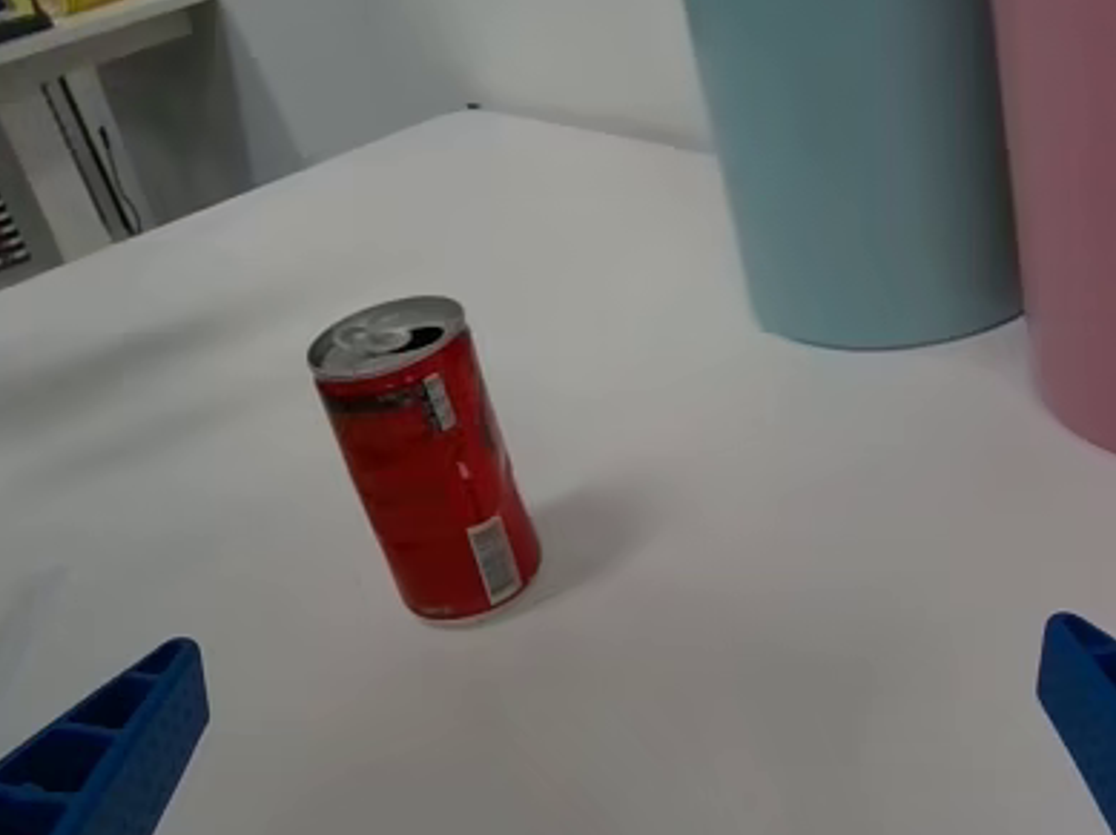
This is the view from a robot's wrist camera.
Operator: Ignore everything else; how wide is the can?
(A) 197 millimetres
(B) 100 millimetres
(C) 51 millimetres
Robot: (C)
Operator: What's the length of the vector from the can @ [426, 460] to the side desk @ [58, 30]?
(A) 2553 millimetres
(B) 886 millimetres
(C) 1504 millimetres
(D) 522 millimetres
Robot: (C)
Operator: In terms of depth, which comes first from the camera: the can or the side desk?
(A) the can
(B) the side desk
Robot: (A)
Operator: Give an estimate of the overall length of the can.
(A) 1146 millimetres
(B) 241 millimetres
(C) 525 millimetres
(D) 110 millimetres
Robot: (D)
